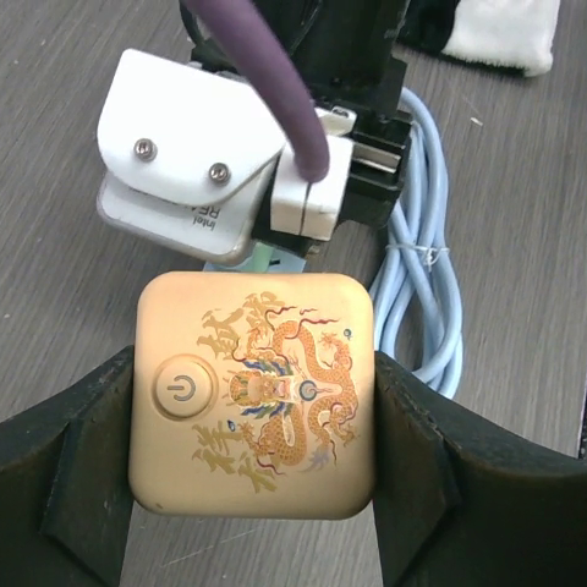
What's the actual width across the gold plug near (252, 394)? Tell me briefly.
I'd estimate 5.3 cm.
